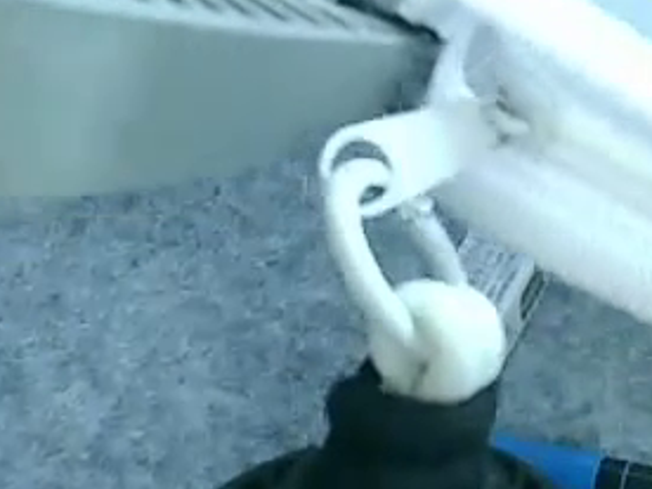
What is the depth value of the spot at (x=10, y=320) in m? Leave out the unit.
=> 0.236
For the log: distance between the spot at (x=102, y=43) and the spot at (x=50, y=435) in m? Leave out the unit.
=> 0.147
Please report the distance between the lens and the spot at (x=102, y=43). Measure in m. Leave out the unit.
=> 0.084
